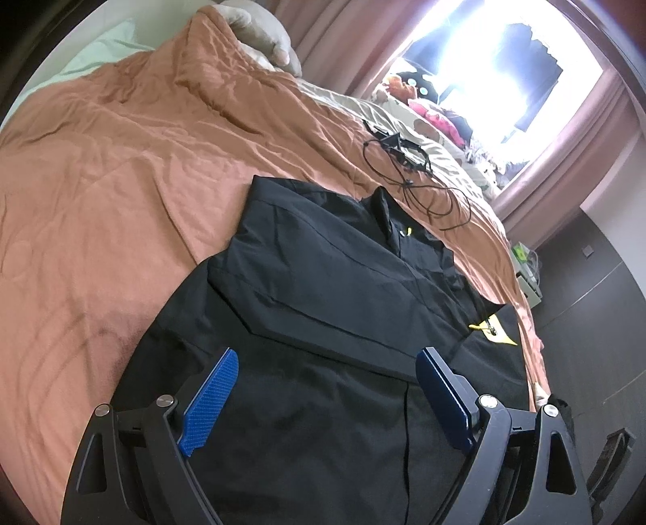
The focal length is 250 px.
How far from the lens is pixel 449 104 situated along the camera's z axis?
4.445 feet

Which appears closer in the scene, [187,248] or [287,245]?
[187,248]

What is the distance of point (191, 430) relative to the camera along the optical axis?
0.061 meters

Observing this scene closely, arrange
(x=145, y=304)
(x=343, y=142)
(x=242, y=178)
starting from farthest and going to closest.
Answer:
(x=343, y=142) → (x=242, y=178) → (x=145, y=304)

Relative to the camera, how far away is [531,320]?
2.474 feet

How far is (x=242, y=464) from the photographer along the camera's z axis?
13.6 centimetres

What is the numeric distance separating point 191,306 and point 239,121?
1.526ft

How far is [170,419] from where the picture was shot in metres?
0.061

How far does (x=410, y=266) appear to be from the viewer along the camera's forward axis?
0.416 meters

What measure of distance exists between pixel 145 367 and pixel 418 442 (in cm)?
27.6

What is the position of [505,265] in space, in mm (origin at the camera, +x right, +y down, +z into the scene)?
(656, -52, 721)

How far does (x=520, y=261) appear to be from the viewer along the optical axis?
1.324m

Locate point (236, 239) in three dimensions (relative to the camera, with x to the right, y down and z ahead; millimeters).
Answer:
(-98, -46, 262)

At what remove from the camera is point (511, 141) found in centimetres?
163.3

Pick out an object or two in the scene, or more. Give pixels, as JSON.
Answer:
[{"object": "orange quilt", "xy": [101, 181]}]

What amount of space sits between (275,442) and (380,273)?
0.877 feet

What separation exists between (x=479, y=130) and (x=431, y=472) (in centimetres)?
196.5
